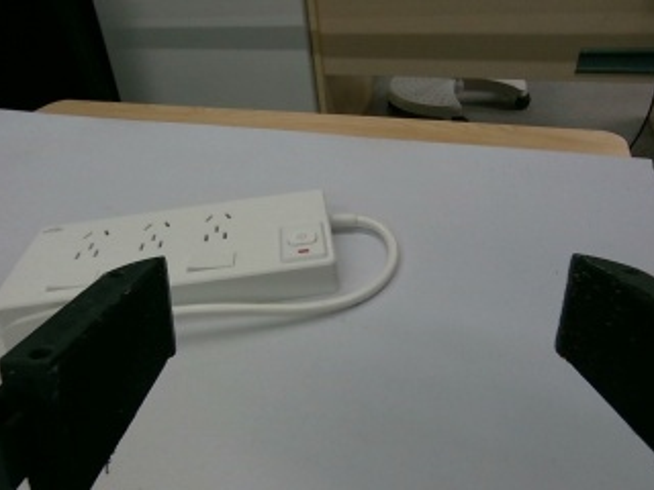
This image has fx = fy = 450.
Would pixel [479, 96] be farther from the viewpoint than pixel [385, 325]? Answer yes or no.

Yes

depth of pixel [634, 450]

186 millimeters

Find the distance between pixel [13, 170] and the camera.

476 millimeters

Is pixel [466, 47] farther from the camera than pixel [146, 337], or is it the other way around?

Pixel [466, 47]

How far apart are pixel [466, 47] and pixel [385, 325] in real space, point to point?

1319 millimeters

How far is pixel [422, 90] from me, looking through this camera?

1883 millimeters

